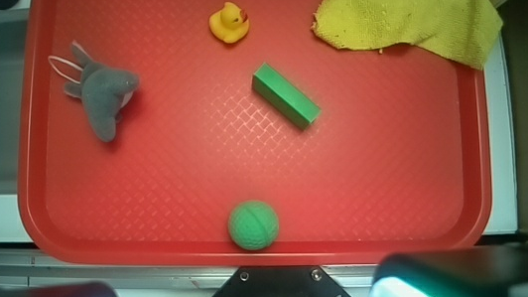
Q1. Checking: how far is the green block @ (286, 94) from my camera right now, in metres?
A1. Roughly 0.256 metres

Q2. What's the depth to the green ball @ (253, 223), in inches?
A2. Roughly 9.7 inches

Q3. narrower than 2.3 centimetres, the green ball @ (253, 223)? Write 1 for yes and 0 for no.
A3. 0

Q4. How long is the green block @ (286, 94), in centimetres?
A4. Roughly 6.0 centimetres

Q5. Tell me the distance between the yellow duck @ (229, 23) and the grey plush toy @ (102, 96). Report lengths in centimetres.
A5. Roughly 12.0 centimetres

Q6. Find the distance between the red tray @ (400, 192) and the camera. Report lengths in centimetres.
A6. Roughly 28.2 centimetres

